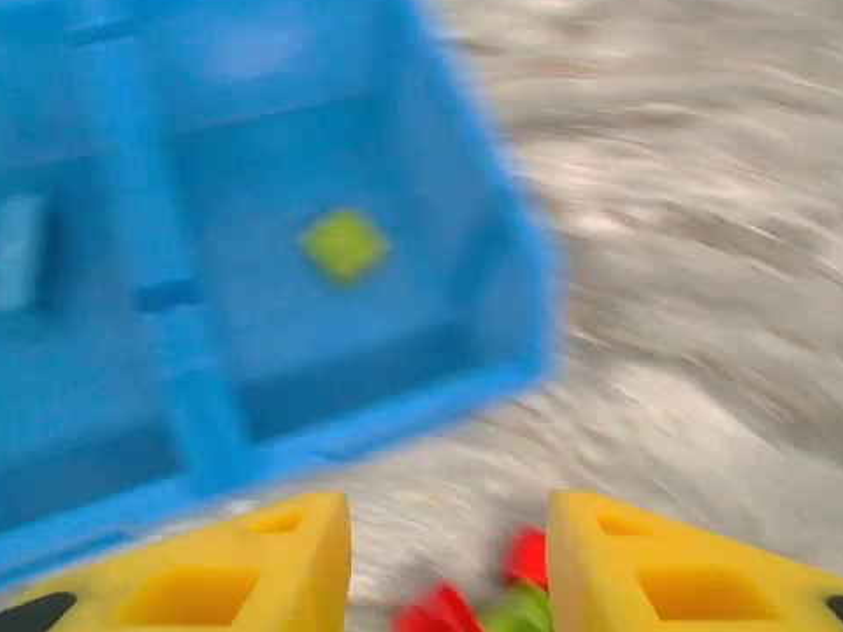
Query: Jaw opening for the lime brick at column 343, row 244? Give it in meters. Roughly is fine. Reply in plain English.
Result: The physical width of the lime brick at column 343, row 244 comes out to 0.04 m.
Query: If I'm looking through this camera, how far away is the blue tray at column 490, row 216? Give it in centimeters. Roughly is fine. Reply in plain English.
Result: Measured from the camera, the blue tray at column 490, row 216 is 32 cm away.
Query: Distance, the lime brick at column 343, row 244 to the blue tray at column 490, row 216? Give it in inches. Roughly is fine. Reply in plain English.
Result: The vector from the lime brick at column 343, row 244 to the blue tray at column 490, row 216 has a length of 4 in.
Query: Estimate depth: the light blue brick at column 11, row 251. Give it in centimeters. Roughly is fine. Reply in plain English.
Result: The light blue brick at column 11, row 251 lies at roughly 33 cm from the camera.
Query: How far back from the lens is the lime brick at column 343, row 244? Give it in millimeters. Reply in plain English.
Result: The camera is separated from the lime brick at column 343, row 244 by 377 mm.
